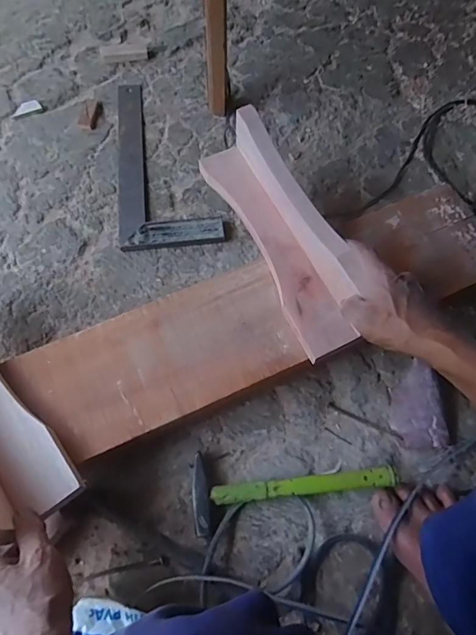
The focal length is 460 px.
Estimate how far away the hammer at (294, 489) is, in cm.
54.9
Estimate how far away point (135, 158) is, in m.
0.752
